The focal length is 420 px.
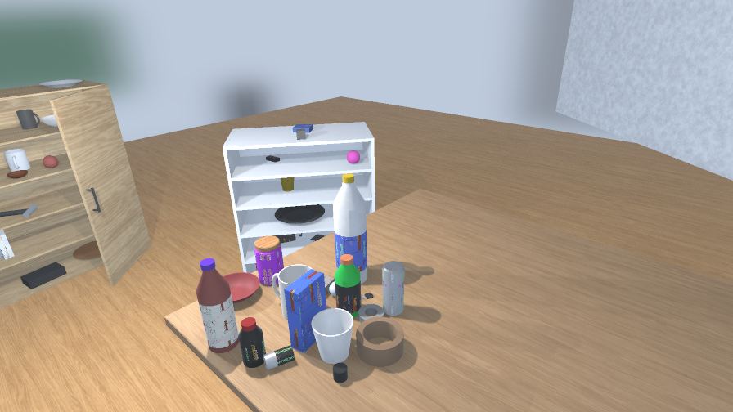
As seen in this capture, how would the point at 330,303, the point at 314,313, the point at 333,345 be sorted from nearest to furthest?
1. the point at 333,345
2. the point at 314,313
3. the point at 330,303

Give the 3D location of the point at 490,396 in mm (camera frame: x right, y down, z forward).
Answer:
(245, 376, 833)

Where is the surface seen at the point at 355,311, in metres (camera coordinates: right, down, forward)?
(-0.027, 0.261, 1.048)

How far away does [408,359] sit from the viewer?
92.5 centimetres

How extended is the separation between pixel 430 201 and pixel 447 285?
56.6 cm

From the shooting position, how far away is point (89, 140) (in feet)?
6.777

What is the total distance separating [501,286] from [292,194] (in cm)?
125.7

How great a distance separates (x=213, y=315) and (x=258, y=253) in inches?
10.17

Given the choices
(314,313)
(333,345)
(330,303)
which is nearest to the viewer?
(333,345)

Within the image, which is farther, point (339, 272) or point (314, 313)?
point (339, 272)

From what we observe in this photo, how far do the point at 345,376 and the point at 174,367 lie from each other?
3.831 feet

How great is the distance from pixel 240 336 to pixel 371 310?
1.074 feet

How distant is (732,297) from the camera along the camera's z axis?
109.5 cm

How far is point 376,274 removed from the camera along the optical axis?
4.019 feet

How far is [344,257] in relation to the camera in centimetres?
101.1

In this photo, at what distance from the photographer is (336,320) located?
954 mm

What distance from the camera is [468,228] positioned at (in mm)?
1468

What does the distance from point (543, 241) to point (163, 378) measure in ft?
4.998

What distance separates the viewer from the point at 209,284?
88.8 centimetres

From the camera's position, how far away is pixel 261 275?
1.168 m

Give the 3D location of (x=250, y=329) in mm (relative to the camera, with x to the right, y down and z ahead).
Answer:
(-242, 257, 881)

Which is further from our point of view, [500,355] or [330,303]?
[330,303]
